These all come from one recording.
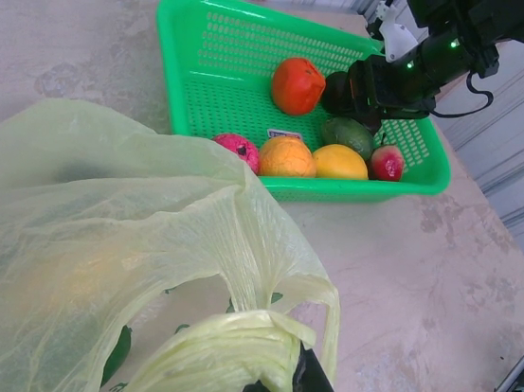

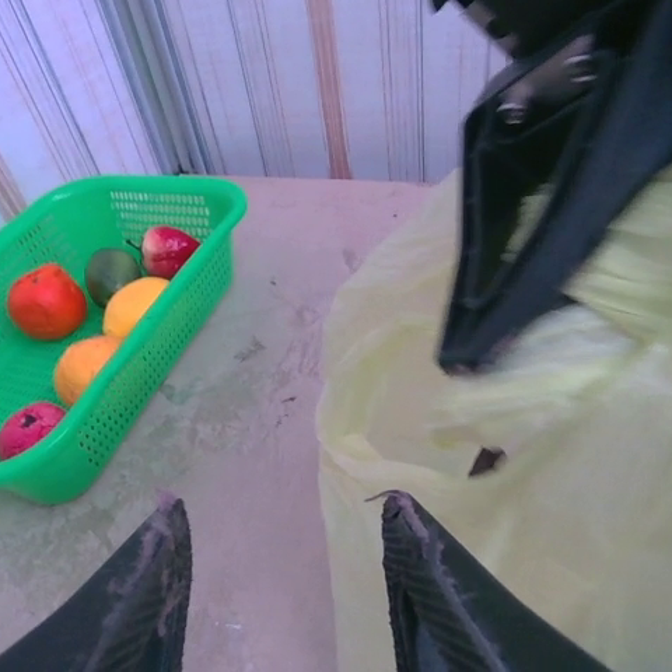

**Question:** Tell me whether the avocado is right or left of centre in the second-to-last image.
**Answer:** right

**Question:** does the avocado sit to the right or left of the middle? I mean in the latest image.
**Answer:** left

